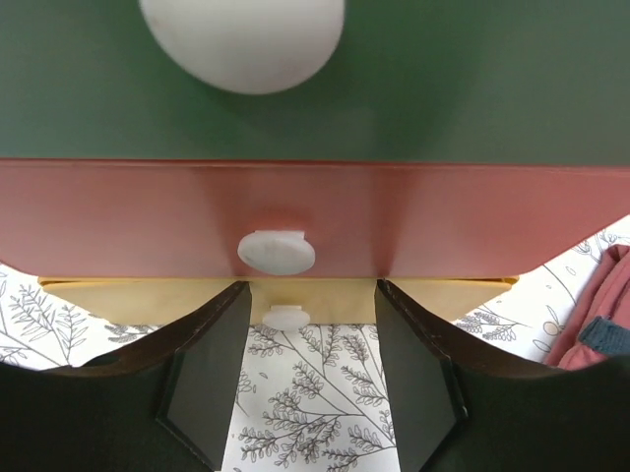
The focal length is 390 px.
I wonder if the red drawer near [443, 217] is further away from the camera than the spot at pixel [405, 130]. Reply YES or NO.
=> YES
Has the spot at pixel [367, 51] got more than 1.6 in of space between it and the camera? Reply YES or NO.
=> YES
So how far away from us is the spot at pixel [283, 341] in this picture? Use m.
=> It's about 0.210 m away.
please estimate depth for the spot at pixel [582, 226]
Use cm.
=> Its depth is about 11.3 cm.
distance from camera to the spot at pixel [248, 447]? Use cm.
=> Estimated at 18.8 cm.
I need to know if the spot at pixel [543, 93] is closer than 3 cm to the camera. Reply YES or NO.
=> NO
